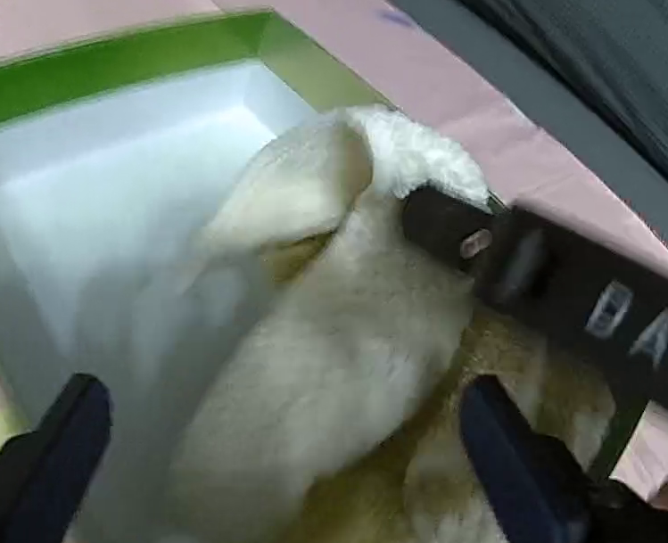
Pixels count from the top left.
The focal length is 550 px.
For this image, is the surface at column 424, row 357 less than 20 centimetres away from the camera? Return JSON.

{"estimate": true}

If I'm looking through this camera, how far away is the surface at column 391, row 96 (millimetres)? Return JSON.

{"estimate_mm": 403}

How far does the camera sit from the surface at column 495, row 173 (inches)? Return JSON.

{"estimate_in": 15.3}

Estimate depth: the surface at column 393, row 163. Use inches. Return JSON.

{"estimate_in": 5.9}

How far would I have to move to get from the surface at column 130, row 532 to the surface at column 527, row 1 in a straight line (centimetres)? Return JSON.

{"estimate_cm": 63.1}

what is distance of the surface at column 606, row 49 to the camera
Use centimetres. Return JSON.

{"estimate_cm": 52.0}

